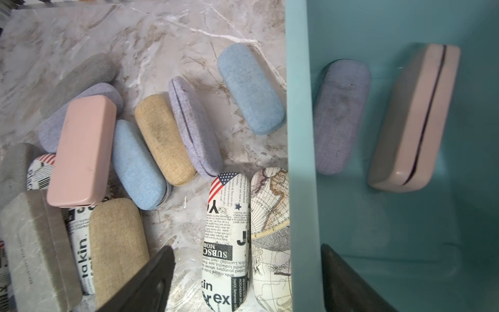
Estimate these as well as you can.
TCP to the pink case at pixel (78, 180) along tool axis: 141mm
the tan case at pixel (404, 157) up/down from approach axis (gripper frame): 7mm up
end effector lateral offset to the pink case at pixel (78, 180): 238mm left
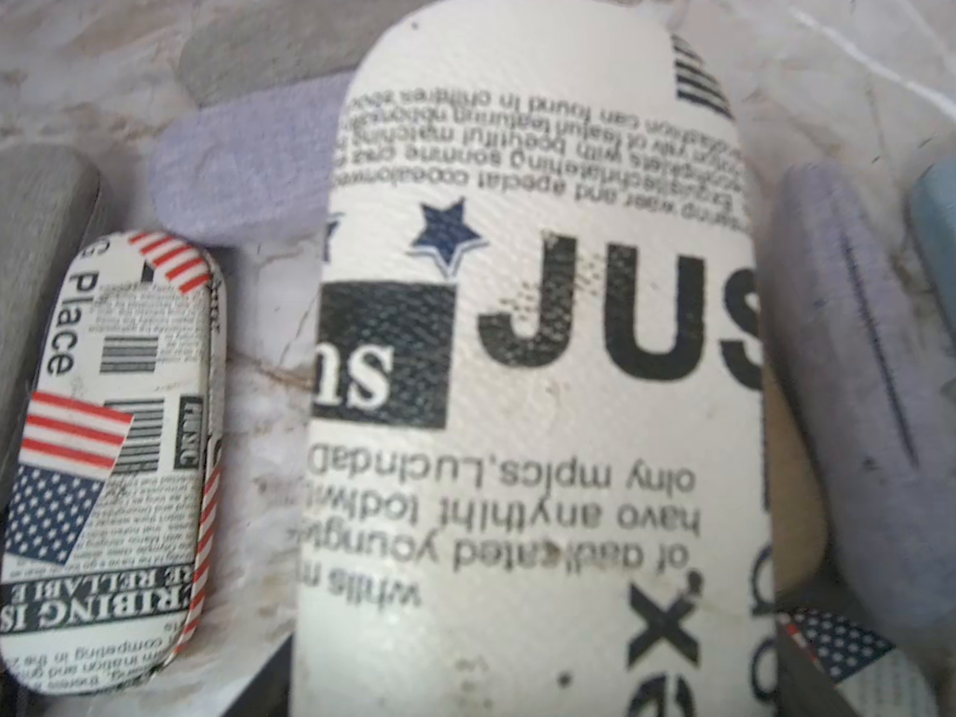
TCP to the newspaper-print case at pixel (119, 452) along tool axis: 107mm
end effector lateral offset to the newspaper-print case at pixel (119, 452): 158mm left
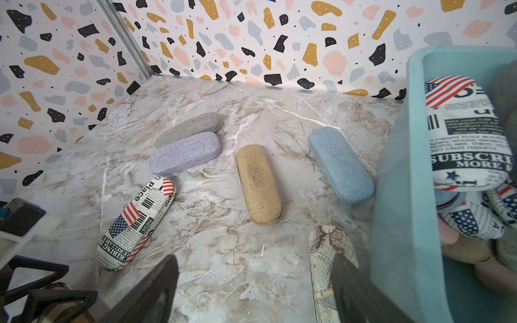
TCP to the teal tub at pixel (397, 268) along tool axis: 39mm
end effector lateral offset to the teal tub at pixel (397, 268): 122mm right
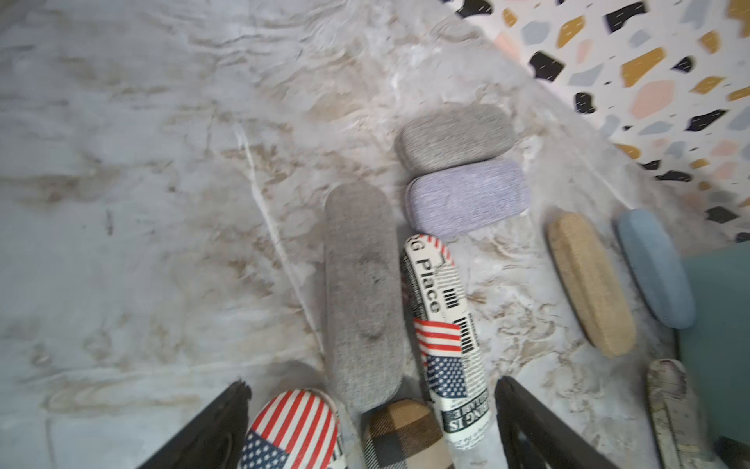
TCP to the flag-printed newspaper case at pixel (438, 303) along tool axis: 104mm
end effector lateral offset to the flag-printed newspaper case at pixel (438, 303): 54mm right
